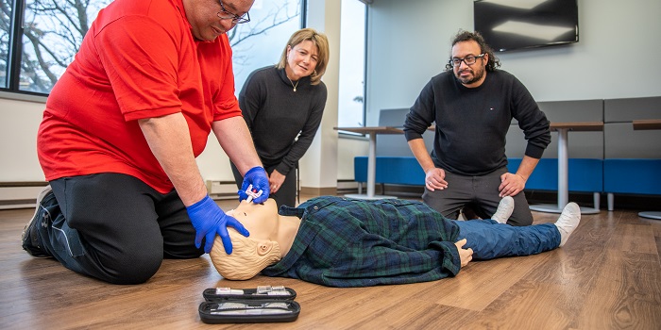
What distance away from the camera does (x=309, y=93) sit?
2.52 meters

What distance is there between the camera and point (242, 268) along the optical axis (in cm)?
123

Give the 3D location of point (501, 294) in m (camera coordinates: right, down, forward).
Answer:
(0.45, 0.34, 1.20)

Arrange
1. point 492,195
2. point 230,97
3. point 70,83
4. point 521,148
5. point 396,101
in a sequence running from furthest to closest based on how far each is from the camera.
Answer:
point 396,101 → point 521,148 → point 492,195 → point 230,97 → point 70,83

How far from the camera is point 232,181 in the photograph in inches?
167

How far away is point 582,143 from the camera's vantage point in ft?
15.7

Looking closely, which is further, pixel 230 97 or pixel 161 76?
pixel 230 97

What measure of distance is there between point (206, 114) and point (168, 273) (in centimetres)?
50

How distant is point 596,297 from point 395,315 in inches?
22.7

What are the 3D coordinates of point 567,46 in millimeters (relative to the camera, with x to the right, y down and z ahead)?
(2589, -1297, 4984)

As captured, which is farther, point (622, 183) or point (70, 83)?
point (622, 183)

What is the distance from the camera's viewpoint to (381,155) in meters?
6.04

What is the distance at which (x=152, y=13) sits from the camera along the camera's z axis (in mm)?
1161

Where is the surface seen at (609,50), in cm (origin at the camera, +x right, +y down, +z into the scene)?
(291, -120, 475)

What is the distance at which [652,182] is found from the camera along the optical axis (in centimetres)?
396

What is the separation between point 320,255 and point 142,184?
1.92 feet

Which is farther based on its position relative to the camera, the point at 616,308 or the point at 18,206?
the point at 18,206

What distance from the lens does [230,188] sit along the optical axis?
4.23 m

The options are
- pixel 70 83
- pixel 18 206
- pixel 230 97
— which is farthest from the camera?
pixel 18 206

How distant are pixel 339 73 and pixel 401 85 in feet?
3.66

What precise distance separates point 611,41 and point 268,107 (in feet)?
13.6

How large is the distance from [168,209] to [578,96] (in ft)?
15.6

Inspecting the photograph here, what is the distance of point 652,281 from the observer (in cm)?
137
